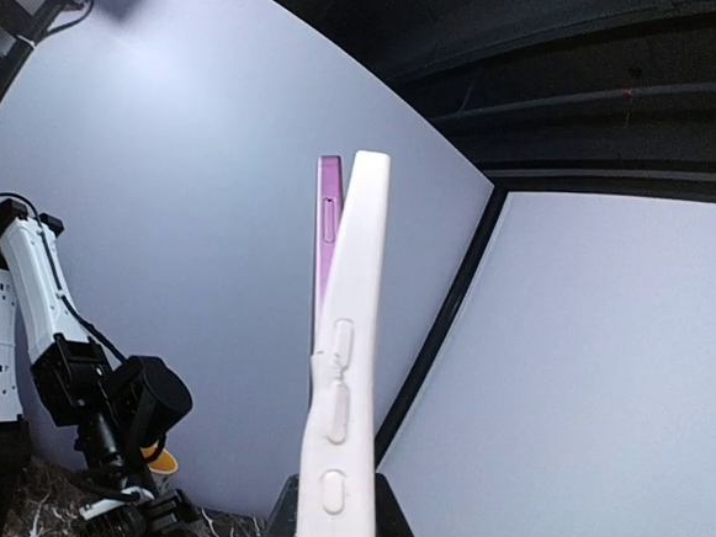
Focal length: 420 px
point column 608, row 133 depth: 2.4 m
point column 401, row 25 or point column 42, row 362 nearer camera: Point column 42, row 362
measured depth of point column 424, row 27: 3.0 m
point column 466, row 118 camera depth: 3.1 m
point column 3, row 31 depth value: 0.5 m
